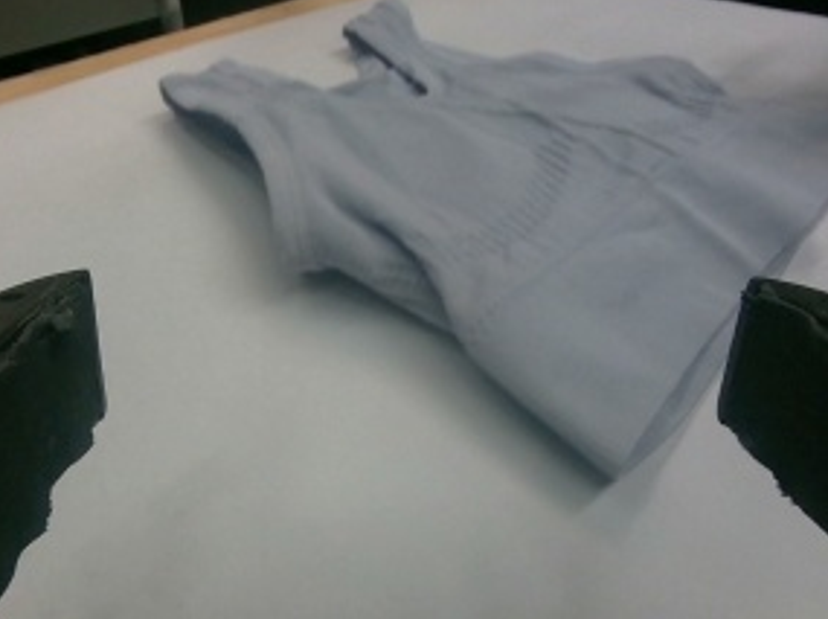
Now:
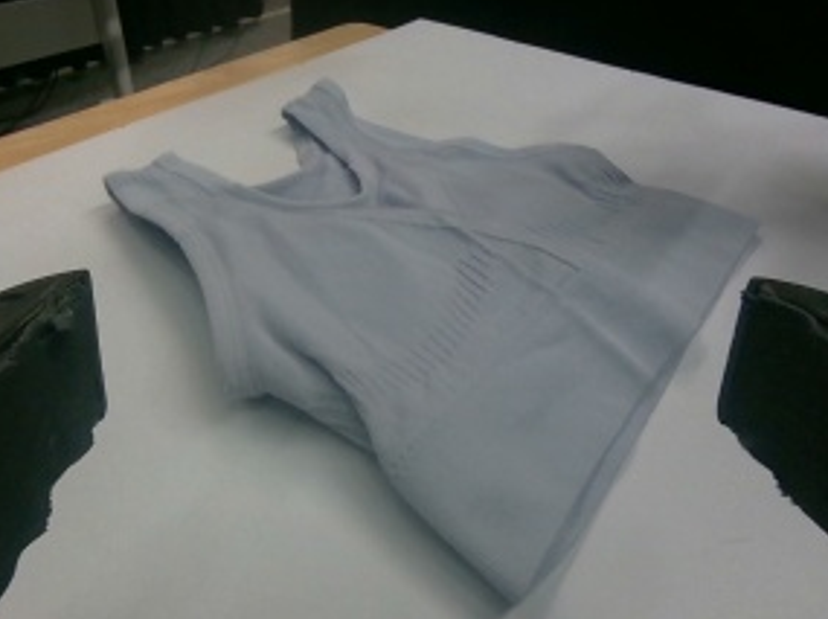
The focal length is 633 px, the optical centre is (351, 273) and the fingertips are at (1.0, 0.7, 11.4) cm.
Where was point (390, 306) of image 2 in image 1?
[464, 184]
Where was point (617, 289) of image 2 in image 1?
[719, 176]
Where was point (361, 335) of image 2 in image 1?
[432, 209]
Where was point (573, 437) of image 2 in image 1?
[673, 320]
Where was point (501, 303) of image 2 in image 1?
[586, 186]
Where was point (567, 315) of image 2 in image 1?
[663, 200]
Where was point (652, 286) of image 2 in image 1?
[759, 177]
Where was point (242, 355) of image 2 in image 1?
[303, 222]
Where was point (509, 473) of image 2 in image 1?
[602, 346]
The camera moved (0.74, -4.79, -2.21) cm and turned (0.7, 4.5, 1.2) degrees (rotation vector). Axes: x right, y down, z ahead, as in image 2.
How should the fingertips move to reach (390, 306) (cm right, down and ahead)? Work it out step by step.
In image 1: (464, 184)
Lens distortion: small
Without the rotation = (464, 184) rotated by (-0.7, -4.5, -1.2) degrees = (411, 191)
Shift in y = 191 - 306 = -115 px
Pixels from centre = 191 - 273 = -82 px
Depth = (focal length × move down - pixels from centre × move ahead) / shift = (633 × (-4.79) - (-82) × (-2.21)) / (-115) = (-3032.07 - 181.22) / (-115) = -3213.29 / (-115) = 27.9 cm
Right of the camera = (x - centre x) × depth / focal length = (390 - 351) × 27.9 / 633 = 1.7 cm
Down from the camera = (y - centre y) × depth / focal length = (306 - 273) × 27.9 / 633 = 1.5 cm
Offset = (right, down, depth) - fingertips = (1.7, 1.5, 27.9) - (1.0, 0.7, 11.4) = (0.7, 0.8, 16.5) cm
Would closing now pinch that exact spot? no
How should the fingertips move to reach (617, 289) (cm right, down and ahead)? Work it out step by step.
In image 1: (719, 176)
Lens distortion: small
Without the rotation = (719, 176) rotated by (-0.7, -4.5, -1.2) degrees = (653, 181)
Shift in y = 181 - 289 = -108 px
Pixels from centre = 181 - 273 = -92 px
Depth = (focal length × move down - pixels from centre × move ahead) / shift = (633 × (-4.79) - (-92) × (-2.21)) / (-108) = (-3032.07 - 203.32) / (-108) = -3235.39 / (-108) = 30.0 cm
Right of the camera = (x - centre x) × depth / focal length = (617 - 351) × 30.0 / 633 = 12.6 cm
Down from the camera = (y - centre y) × depth / focal length = (289 - 273) × 30.0 / 633 = 0.8 cm
Offset = (right, down, depth) - fingertips = (12.6, 0.8, 30.0) - (1.0, 0.7, 11.4) = (11.6, 0.1, 18.6) cm
Would closing now pinch that exact spot? no
